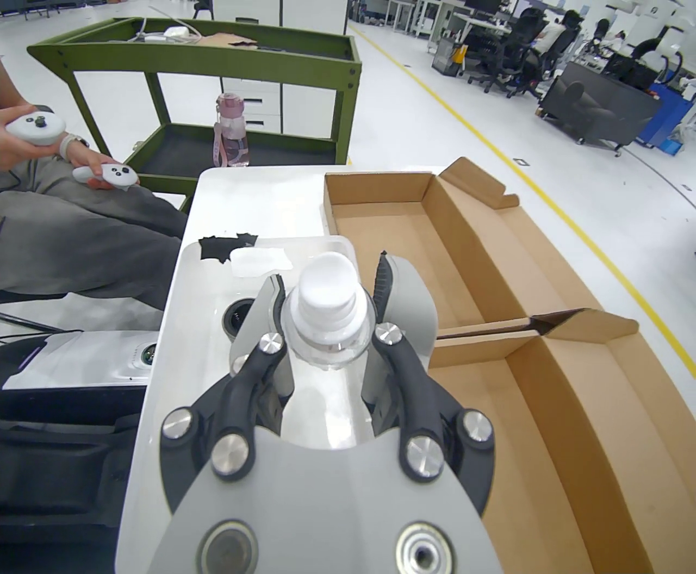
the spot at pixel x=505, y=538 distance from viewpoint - 229 mm
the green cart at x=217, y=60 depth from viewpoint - 513 mm
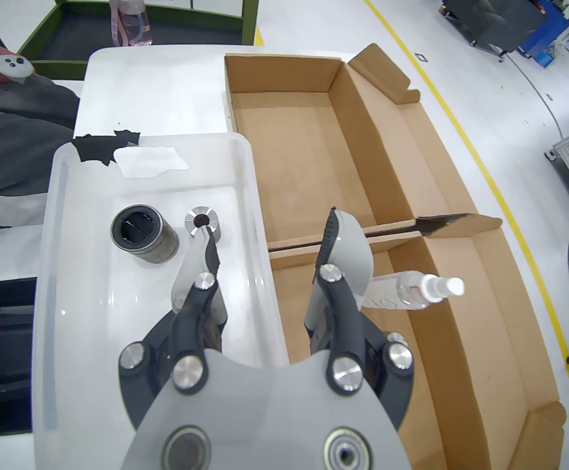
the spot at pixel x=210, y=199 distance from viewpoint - 313 mm
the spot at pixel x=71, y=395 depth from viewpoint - 182 mm
